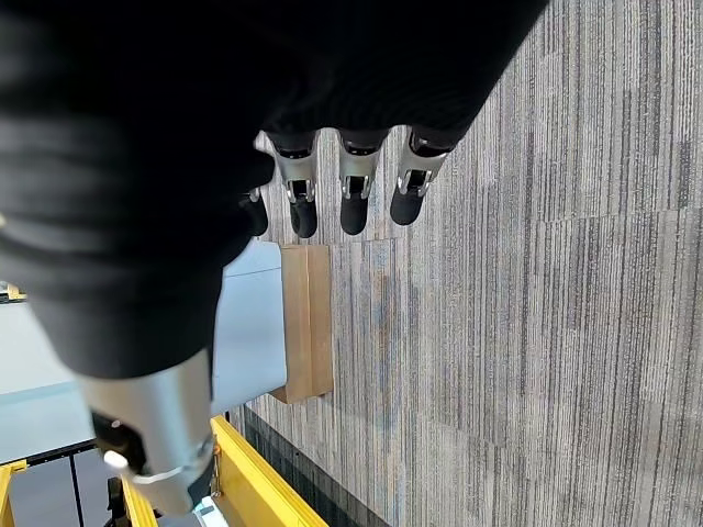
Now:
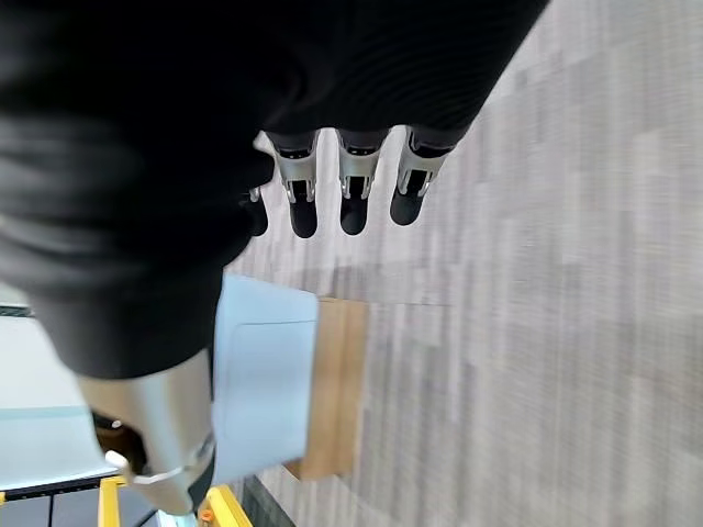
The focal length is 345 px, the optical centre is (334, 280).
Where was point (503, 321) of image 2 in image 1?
[437, 245]
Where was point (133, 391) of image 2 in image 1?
on the gripper
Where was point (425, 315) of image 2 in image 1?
[377, 249]
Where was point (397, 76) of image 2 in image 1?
on the gripper
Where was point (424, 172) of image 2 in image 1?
on the gripper
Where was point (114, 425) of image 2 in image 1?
on the gripper
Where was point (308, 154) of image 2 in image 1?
on the gripper
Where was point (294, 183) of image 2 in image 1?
on the gripper
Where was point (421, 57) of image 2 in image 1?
on the gripper
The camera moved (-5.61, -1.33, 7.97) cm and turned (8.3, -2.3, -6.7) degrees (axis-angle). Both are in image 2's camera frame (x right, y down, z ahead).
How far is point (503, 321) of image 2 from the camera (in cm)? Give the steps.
Same point in image 1: (437, 245)
Lens distortion: small
With the camera's turn undone = (437, 245) rotated by (-8.3, 2.3, 6.7) degrees = (453, 308)
Disparity in x = 453 − 503 = -50 px
Pixels from centre = 453 − 334 = 119 px
Depth = (focal length × move right − pixels from centre × move ahead) ÷ disparity = (345 × (-5.61) − 119 × 7.97) ÷ (-50) = (-1935.45 − 948.43) ÷ (-50) = -2883.88 ÷ (-50) = 57.7 cm
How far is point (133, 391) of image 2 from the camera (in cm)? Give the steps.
Same point in image 1: it moves with the camera, so can't triangulate
Estimated depth ≈ 6.6 cm
